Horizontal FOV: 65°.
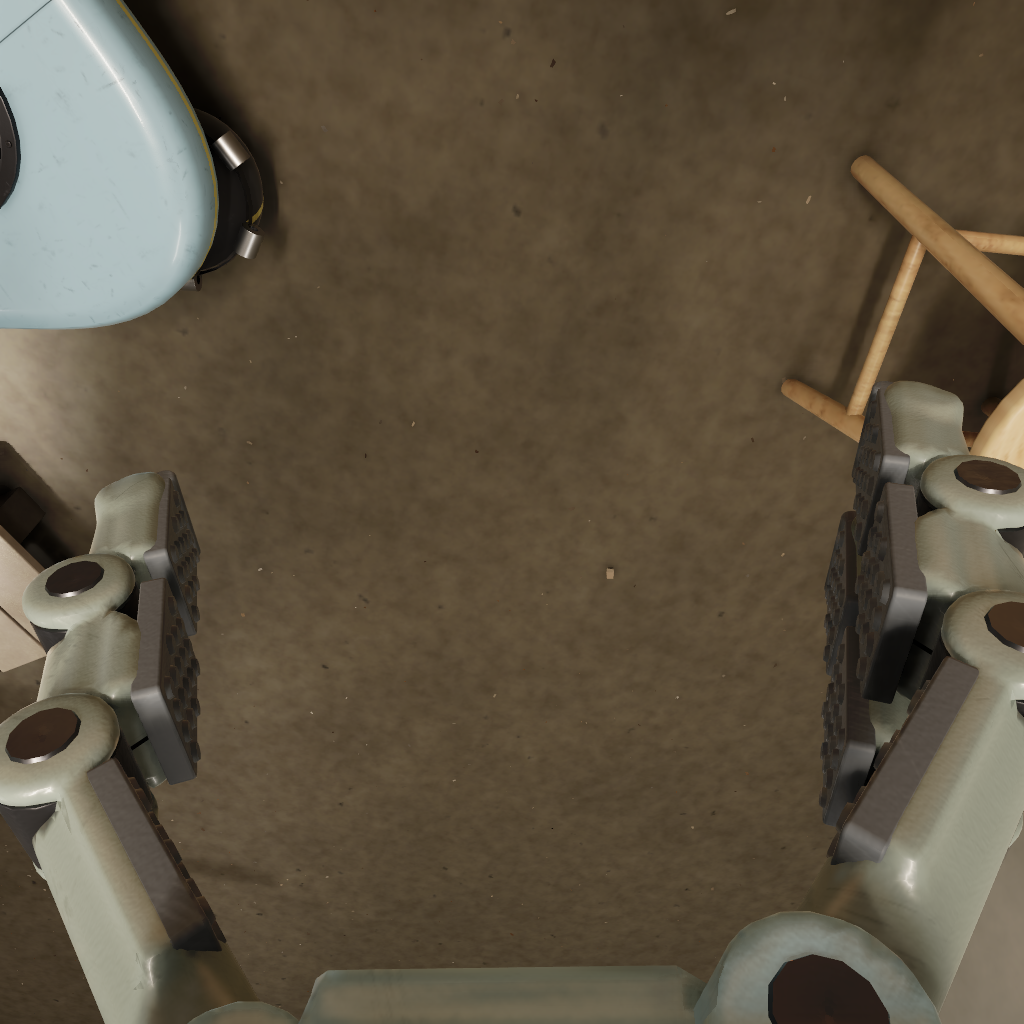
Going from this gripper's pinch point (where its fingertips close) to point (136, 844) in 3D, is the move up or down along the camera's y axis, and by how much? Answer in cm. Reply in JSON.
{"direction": "down", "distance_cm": 3.6}

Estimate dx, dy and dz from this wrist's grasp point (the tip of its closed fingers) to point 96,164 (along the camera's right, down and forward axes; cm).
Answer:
(-40.0, -33.2, 62.4)

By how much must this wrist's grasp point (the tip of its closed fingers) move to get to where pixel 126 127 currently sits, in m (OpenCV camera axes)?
(-0.362, -0.359, 0.605)

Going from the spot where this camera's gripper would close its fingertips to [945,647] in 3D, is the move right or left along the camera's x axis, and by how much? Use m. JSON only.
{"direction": "right", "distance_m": 0.046}

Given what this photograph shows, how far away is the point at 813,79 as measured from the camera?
3.131 feet

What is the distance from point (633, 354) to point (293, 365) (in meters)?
0.50

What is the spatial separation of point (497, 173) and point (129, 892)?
1050 millimetres

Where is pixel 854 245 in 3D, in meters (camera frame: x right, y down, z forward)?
(0.456, -0.355, 1.066)

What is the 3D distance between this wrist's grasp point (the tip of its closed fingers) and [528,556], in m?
1.23

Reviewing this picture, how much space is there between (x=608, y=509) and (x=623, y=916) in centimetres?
126.9

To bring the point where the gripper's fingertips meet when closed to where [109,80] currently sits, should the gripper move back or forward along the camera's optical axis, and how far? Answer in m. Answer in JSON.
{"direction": "forward", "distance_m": 0.583}

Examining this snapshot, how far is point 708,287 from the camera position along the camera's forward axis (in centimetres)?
110.0

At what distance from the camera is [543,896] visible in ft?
6.52

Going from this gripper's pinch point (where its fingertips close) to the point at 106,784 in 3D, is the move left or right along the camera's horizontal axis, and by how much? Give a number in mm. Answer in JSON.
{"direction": "left", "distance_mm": 45}

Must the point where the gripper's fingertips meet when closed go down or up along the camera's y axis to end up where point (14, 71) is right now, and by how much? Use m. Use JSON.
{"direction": "up", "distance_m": 0.397}

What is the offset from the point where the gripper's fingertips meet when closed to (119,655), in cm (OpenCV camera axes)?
(-5.1, 2.0, -4.3)

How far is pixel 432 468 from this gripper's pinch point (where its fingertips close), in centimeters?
113.4

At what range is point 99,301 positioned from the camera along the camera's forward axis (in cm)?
84.8

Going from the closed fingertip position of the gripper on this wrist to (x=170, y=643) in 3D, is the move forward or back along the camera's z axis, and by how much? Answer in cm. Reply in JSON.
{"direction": "back", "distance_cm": 3.8}

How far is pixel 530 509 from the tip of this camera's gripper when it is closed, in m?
1.17
